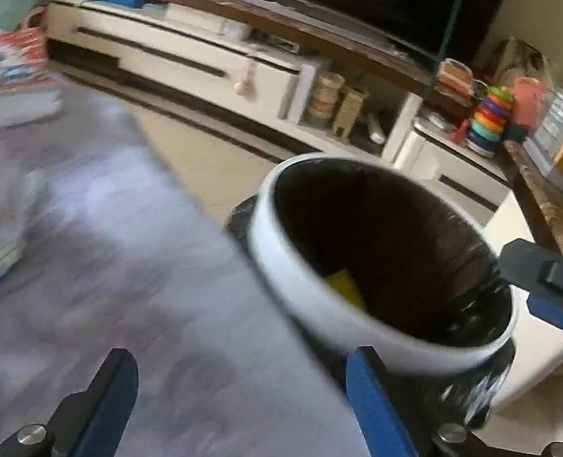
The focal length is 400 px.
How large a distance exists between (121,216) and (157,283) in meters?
0.053

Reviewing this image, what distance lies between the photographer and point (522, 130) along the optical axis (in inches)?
43.62

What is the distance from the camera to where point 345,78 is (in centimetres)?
131.7

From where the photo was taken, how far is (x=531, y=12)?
3.725ft

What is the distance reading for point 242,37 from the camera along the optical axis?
1255mm

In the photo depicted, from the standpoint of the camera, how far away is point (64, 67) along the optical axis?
4.583 feet

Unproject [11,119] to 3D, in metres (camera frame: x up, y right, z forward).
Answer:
(0.087, -0.202, 0.249)

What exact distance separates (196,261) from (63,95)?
22.6 cm

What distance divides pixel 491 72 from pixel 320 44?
64.1cm

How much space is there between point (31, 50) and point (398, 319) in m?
0.444

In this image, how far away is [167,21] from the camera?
1250mm

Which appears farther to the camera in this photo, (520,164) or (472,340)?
(520,164)

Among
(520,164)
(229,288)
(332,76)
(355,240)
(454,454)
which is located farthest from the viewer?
(332,76)

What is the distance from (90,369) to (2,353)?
0.040 metres

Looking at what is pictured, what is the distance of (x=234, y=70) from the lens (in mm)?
1262

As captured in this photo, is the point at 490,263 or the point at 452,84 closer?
the point at 490,263

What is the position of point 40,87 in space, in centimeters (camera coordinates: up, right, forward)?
(11.3, -18.3, 25.9)

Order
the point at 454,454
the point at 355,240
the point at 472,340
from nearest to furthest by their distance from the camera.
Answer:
the point at 454,454
the point at 472,340
the point at 355,240

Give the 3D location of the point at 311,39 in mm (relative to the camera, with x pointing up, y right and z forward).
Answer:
(590, 104, 1166)

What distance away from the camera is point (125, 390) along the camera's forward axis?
0.098 m

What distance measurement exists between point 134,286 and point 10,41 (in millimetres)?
328

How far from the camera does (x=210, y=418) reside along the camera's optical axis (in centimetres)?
14.9
